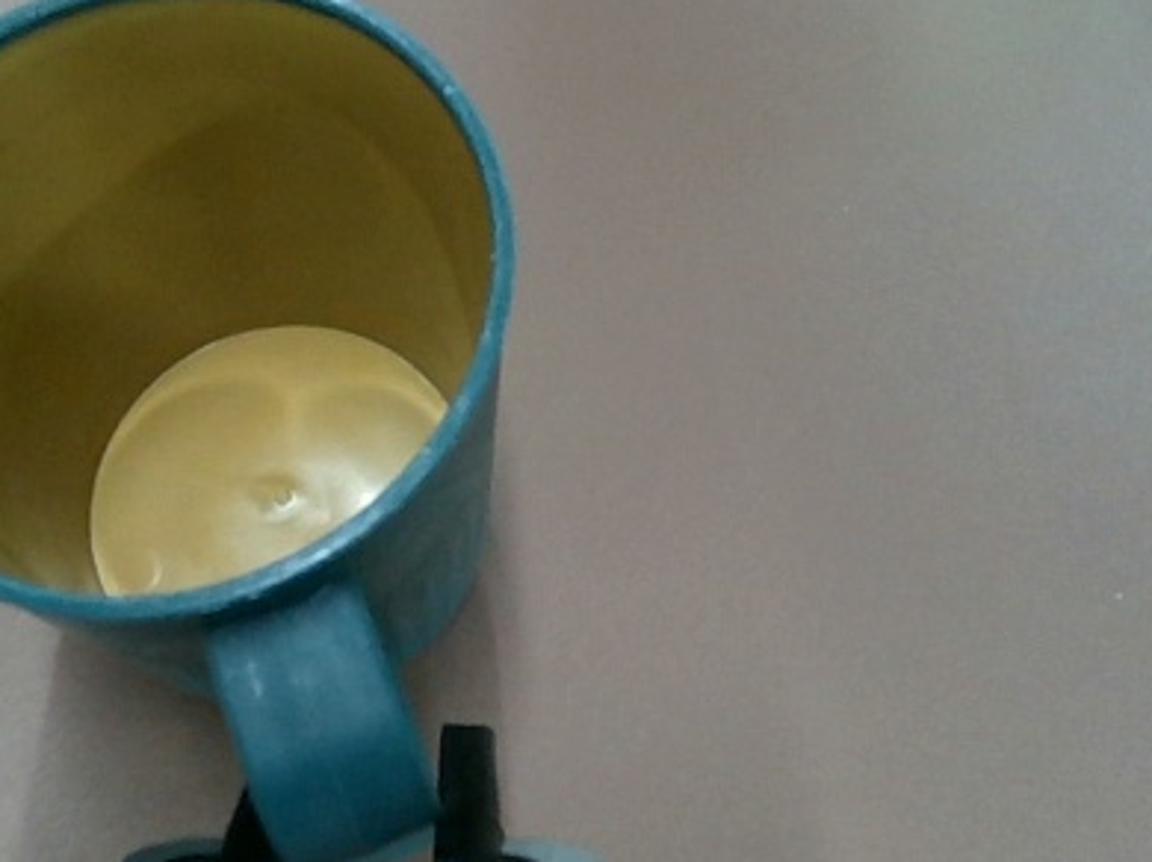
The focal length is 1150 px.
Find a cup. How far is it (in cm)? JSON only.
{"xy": [152, 290], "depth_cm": 18.3}
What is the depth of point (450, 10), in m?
0.330
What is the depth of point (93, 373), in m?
0.182
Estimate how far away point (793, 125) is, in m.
0.330
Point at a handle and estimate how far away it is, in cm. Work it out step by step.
Location: (308, 689)
Opposite edges: (281, 609), (365, 855)
Apparent span = √((365 - 281)² + (855 - 609)²) = 260 px
Actual span ≈ 2.6 cm
Depth = focal length · actual span / apparent span = 1150 · 2.6 / 260 = 11.5 cm
